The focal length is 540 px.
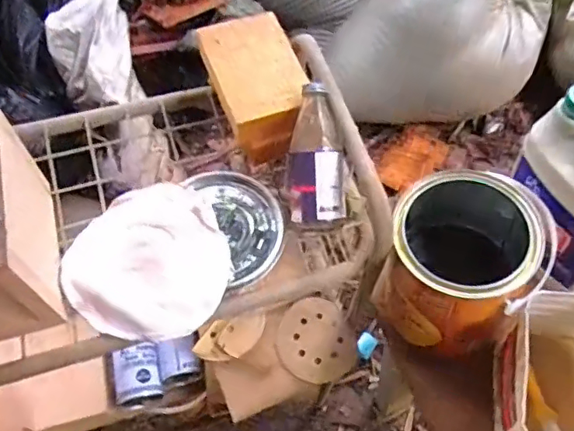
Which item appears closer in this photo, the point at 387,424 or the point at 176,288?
the point at 176,288

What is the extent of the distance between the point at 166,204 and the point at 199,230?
5.2 cm

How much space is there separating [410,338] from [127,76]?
1332mm

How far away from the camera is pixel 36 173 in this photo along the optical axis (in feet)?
2.096

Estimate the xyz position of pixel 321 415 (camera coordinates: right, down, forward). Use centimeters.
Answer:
(9.2, 53.4, 144.2)

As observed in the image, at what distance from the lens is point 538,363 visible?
0.737 m

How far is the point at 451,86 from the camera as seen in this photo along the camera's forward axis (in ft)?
5.978

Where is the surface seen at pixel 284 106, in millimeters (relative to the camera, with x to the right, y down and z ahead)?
(-2, -131, 654)

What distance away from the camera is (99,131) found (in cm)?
73.4

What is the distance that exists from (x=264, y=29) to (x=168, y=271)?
0.328m

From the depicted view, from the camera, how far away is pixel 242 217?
2.167ft

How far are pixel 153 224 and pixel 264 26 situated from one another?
0.945 ft

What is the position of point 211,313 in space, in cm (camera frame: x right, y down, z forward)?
(-8.2, 10.8, 59.9)

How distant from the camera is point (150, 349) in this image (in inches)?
32.84

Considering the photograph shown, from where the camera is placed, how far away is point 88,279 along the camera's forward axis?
60.5cm

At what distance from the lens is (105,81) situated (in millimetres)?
1635

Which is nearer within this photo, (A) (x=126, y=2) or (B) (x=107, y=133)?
(B) (x=107, y=133)

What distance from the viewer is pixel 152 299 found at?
0.595 meters

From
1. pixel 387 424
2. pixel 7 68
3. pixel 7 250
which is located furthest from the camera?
pixel 7 68

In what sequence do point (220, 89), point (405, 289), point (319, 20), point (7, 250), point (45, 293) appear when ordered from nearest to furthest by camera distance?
point (7, 250) → point (45, 293) → point (405, 289) → point (220, 89) → point (319, 20)

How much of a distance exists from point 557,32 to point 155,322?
192.7cm

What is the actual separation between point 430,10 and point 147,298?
153.1cm

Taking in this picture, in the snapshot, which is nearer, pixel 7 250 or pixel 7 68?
pixel 7 250
